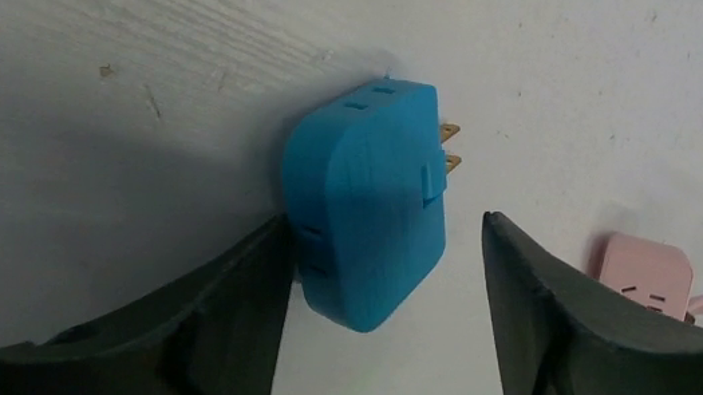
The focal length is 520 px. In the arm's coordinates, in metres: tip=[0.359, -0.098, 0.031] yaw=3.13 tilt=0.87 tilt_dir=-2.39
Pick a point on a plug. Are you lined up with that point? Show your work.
Plug: pixel (367, 165)
Where the gripper would land if lowered straight down: (390, 219)
Offset right in the image ≈ -0.011 m
Offset up in the image ≈ 0.021 m
Image right, in the arm's axes = (cos(yaw), sin(yaw)) = (cos(3.13), sin(3.13)) = (-1.000, 0.012)
Image up, in the arm's axes = (-sin(yaw), cos(yaw)) = (-0.012, -1.000)
Move = offset right × image right + offset up × image up = -0.011 × (-1.000, 0.012) + 0.021 × (-0.012, -1.000) = (0.011, -0.021) m
Goal = tip + move = (0.359, -0.098) + (0.011, -0.021) = (0.370, -0.119) m
Distance to move = √(0.011² + (-0.021)²) = 0.024 m
Lined up (within 0.02 m)? 0.024 ≥ 0.02, so no
